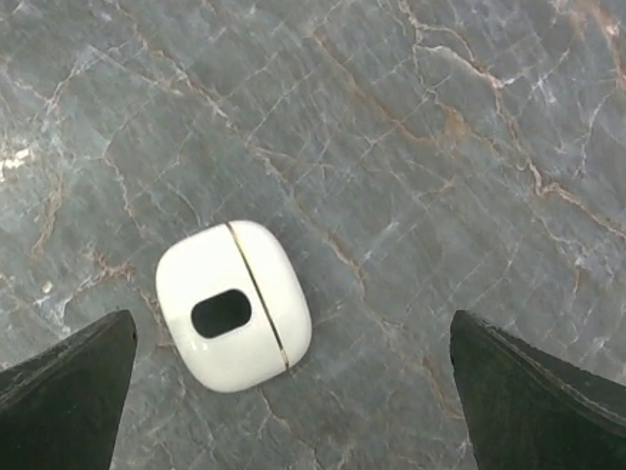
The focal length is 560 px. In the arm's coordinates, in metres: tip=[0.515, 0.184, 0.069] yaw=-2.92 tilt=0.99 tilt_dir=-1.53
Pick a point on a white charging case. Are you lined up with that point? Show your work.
White charging case: pixel (233, 306)
Where the gripper would land if lowered vertically: (267, 328)
Gap right in the picture ≈ -0.011 m
Gap up in the picture ≈ 0.007 m
Picture right, in the arm's axes = (cos(yaw), sin(yaw)) = (cos(-2.92), sin(-2.92)) = (-0.976, -0.220)
Picture up, in the arm's axes = (-sin(yaw), cos(yaw)) = (0.220, -0.976)
Move = gap right × picture right + gap up × picture up = -0.011 × (-0.976, -0.220) + 0.007 × (0.220, -0.976) = (0.012, -0.004) m
Target = tip + move = (0.515, 0.184) + (0.012, -0.004) = (0.527, 0.180) m
Length of the move = √(0.012² + (-0.004)²) = 0.013 m
Lined up (within 0.02 m)? 0.013 < 0.02, so yes
